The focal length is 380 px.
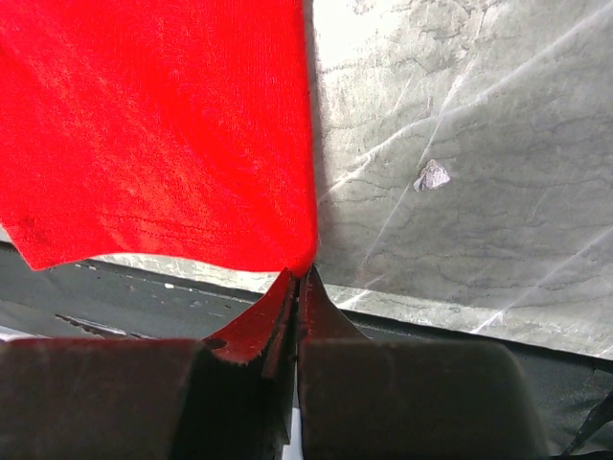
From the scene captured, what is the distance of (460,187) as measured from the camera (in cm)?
10.2

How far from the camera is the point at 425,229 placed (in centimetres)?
11.6

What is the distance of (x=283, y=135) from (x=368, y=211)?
0.035 meters

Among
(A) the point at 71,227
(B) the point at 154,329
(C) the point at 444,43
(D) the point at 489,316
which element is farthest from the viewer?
(B) the point at 154,329

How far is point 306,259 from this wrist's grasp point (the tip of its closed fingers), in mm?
15

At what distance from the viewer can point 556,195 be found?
9.5 cm

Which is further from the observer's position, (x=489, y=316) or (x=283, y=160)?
(x=489, y=316)

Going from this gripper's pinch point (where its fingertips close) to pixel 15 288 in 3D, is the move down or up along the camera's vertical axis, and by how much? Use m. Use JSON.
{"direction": "down", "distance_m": 0.025}

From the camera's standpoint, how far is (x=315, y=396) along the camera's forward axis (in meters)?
0.031

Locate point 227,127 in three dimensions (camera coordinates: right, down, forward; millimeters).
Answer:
(-25, -29, 108)

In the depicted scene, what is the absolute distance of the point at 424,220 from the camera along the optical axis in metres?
0.114

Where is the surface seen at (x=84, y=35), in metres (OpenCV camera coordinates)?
(-0.061, -0.051, 0.099)

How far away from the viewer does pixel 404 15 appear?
0.078 meters

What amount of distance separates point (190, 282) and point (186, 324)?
45 millimetres

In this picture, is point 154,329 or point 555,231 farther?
point 154,329

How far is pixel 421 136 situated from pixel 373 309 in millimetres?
81

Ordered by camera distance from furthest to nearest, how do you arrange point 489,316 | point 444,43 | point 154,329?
point 154,329 > point 489,316 > point 444,43

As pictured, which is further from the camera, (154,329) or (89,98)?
(154,329)

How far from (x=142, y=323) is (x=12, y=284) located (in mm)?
108

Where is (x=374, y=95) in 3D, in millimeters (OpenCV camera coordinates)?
(15, -32, 92)

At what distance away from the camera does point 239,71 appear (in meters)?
0.095

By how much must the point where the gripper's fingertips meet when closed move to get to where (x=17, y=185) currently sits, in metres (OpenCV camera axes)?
(-0.114, -0.036, 0.001)

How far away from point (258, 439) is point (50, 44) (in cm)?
11.6

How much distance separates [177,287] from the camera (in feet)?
0.635

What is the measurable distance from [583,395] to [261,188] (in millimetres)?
149

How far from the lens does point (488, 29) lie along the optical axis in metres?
0.075

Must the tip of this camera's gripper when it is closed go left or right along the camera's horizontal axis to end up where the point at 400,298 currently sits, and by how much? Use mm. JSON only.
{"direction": "right", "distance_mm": 38}
